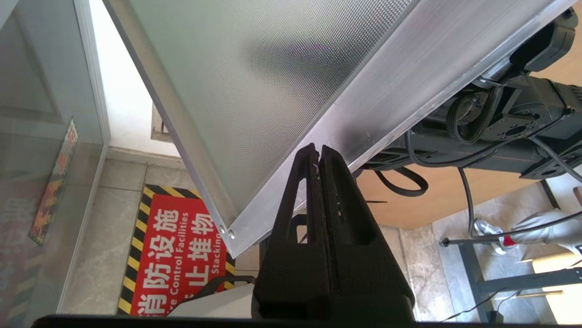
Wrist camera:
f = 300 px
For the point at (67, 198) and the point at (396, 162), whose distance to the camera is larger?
point at (67, 198)
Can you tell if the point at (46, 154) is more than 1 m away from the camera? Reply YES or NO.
NO
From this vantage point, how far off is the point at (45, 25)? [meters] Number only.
0.543
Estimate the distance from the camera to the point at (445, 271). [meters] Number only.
1.974
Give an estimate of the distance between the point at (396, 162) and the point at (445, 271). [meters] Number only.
2.002
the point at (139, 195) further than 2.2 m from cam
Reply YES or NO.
NO
